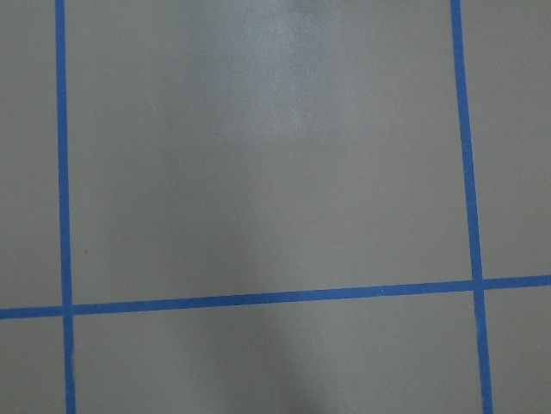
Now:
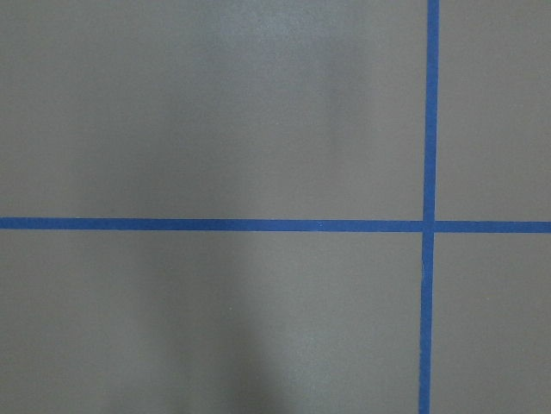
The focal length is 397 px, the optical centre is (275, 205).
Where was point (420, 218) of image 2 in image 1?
[469, 278]
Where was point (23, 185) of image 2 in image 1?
[121, 274]
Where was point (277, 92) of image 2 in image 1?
[334, 178]
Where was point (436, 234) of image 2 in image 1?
[486, 291]
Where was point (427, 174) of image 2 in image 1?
[471, 239]
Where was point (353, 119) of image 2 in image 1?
[401, 196]
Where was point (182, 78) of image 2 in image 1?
[252, 172]
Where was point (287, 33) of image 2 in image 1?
[339, 128]
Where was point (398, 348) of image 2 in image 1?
[461, 399]
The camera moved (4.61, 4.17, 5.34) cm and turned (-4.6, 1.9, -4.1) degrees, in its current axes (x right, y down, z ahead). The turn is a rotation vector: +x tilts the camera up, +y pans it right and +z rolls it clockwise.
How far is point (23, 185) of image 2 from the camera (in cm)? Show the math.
In image 1: (121, 274)
Lens distortion: small
With the camera's turn undone = (121, 274) rotated by (4.6, -1.9, 4.1) degrees = (104, 231)
Disparity in x = 104 − 23 = 81 px
Pixels from centre = 104 − 275 = -171 px
Depth = (focal length × move right − pixels from centre × move ahead) ÷ disparity = (397 × 4.61 − (-171) × 5.34) ÷ 81 = (1830.17 − (-913.14)) ÷ 81 = 2743.31 ÷ 81 = 33.9 cm
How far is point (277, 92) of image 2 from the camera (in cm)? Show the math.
In image 1: (334, 178)
Lens distortion: small
With the camera's turn undone = (334, 178) rotated by (4.6, -1.9, 4.1) degrees = (324, 150)
Disparity in y = 150 − 92 = 58 px
Pixels from centre = 150 − 205 = -55 px
Depth = (focal length × move down − pixels from centre × move ahead) ÷ disparity = (397 × 4.17 − (-55) × 5.34) ÷ 58 = (1655.49 − (-293.7)) ÷ 58 = 1949.19 ÷ 58 = 33.6 cm
